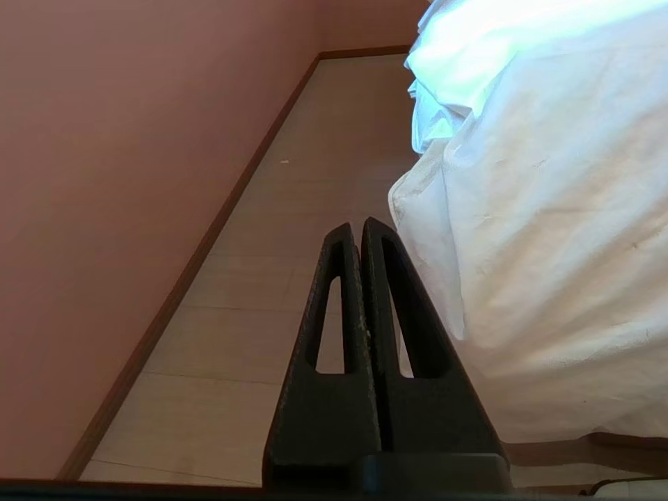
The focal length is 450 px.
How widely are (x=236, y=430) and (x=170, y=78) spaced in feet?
2.834

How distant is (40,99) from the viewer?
29.21 inches

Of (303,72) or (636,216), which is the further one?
(303,72)

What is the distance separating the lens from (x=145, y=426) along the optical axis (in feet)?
2.851

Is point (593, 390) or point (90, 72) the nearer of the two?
point (593, 390)

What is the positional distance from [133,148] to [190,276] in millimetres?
370

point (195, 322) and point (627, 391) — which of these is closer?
point (627, 391)

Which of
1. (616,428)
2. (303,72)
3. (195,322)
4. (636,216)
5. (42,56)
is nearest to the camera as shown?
(636,216)

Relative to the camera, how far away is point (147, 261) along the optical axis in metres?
1.025

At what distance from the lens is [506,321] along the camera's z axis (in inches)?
16.09

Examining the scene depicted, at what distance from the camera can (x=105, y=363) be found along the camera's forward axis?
0.883 meters

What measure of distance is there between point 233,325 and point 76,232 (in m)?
0.405

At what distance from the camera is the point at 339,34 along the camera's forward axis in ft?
8.862

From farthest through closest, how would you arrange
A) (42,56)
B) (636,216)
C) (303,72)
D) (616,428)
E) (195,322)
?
(303,72)
(195,322)
(42,56)
(616,428)
(636,216)

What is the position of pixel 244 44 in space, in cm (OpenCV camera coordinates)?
(-31.9, -73.1, 159.4)

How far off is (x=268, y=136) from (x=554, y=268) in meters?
1.570

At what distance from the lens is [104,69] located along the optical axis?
2.948 ft

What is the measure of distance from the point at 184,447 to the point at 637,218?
80.2cm

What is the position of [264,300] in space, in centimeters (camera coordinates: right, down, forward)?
(-17.5, 12.6, 112.2)

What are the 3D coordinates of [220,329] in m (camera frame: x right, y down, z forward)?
(-0.268, 0.187, 1.056)

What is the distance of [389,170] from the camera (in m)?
1.568

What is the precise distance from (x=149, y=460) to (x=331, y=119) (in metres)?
1.524

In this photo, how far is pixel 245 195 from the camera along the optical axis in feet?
4.975
